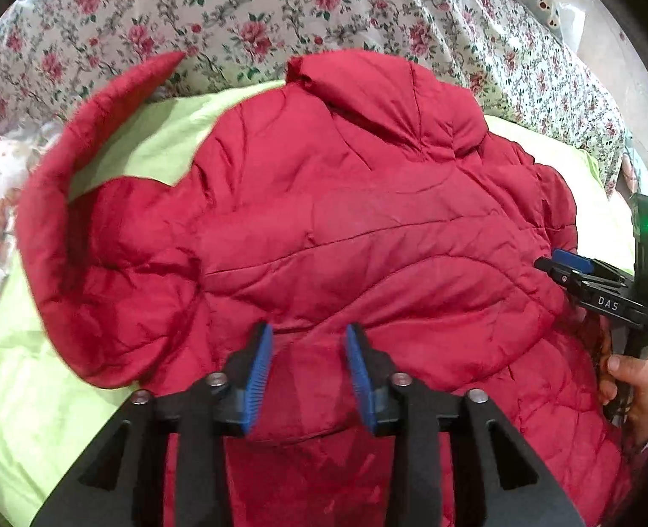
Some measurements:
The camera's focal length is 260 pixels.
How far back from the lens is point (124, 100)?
About 13.7 cm from the camera.
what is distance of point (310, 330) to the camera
12.7 cm.
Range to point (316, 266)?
I'd say 12.3 cm.
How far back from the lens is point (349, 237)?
Depth: 12.8 cm.
